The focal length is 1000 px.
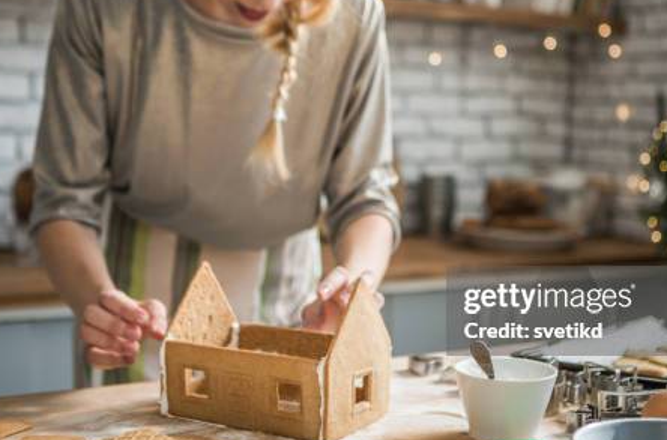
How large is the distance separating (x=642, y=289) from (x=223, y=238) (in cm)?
88

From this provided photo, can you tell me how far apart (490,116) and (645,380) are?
110 inches

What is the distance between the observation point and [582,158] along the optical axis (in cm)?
407

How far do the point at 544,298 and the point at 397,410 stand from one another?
0.24 meters

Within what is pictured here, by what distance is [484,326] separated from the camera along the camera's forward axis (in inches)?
49.9

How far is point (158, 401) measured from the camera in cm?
134

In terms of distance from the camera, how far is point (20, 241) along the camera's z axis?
2.94 m

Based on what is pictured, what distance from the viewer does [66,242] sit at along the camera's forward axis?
1629 millimetres

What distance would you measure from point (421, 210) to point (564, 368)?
249 cm

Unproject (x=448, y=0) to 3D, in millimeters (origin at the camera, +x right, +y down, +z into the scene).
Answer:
(413, -788, 3573)

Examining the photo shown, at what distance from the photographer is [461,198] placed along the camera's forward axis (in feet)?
12.9

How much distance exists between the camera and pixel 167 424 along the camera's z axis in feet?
4.07

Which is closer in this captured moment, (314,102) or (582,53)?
(314,102)

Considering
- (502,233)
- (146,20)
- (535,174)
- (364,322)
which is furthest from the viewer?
(535,174)

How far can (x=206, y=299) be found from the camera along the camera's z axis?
1.35m

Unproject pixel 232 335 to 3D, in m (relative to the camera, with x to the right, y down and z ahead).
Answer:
(-0.14, 0.16, 1.42)

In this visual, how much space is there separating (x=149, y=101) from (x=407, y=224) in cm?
213

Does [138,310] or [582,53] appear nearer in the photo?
[138,310]

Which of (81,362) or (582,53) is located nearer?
(81,362)

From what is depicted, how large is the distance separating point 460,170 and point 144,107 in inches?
91.2

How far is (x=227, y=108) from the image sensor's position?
1.80m

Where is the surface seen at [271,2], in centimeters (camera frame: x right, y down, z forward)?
(-10, -34, 154)

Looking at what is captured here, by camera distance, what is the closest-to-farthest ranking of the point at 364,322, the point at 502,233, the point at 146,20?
the point at 364,322
the point at 146,20
the point at 502,233
